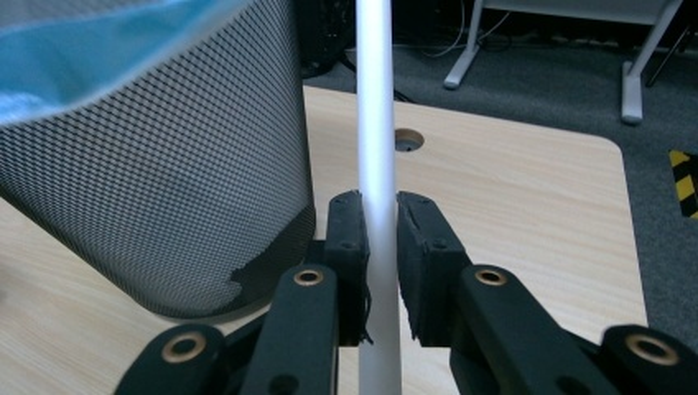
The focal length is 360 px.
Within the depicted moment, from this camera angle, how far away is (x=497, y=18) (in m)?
1.882

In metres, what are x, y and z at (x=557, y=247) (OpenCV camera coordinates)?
(0.202, 0.049, 0.344)

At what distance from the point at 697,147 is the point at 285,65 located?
5.770ft

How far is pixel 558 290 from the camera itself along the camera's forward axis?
1.030 feet

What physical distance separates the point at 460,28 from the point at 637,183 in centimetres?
124.8

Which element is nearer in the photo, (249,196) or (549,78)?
(249,196)

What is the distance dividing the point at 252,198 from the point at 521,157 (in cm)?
33.7

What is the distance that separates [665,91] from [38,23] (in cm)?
217.5

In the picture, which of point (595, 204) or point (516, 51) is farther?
point (516, 51)

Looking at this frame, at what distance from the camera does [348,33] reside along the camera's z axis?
2.086 metres

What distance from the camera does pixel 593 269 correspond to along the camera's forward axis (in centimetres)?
32.6

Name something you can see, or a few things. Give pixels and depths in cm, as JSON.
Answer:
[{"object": "stick", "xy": [376, 148], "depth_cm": 11.0}]

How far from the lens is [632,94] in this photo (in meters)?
1.522

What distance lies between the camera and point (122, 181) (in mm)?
181

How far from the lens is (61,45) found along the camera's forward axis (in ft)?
0.371

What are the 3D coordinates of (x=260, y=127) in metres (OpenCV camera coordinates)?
(-0.053, -0.042, 0.217)

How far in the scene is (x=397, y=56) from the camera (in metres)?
1.967

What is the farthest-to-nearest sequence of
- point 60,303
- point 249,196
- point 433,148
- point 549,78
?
1. point 549,78
2. point 433,148
3. point 60,303
4. point 249,196
